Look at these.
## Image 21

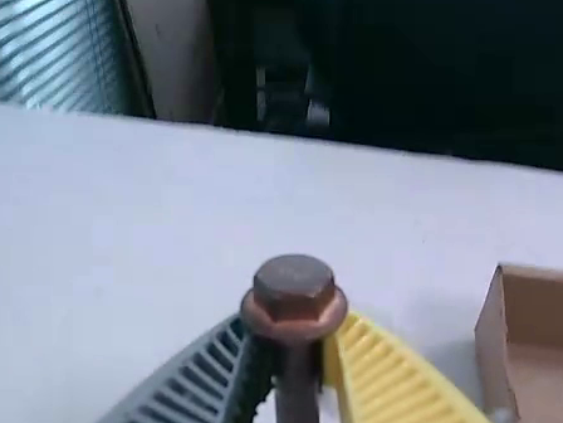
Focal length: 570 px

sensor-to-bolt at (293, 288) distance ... 0.112 m
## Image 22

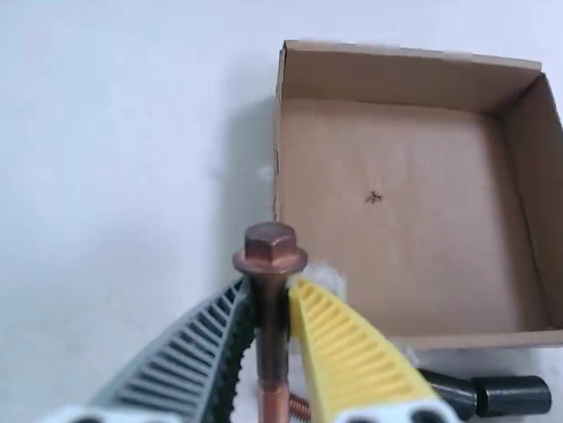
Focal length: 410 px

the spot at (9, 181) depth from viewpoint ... 0.222 m
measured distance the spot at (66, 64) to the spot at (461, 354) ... 0.280 m
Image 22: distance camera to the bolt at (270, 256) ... 0.112 m
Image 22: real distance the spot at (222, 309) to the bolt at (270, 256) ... 0.019 m
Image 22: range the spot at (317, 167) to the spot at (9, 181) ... 0.168 m
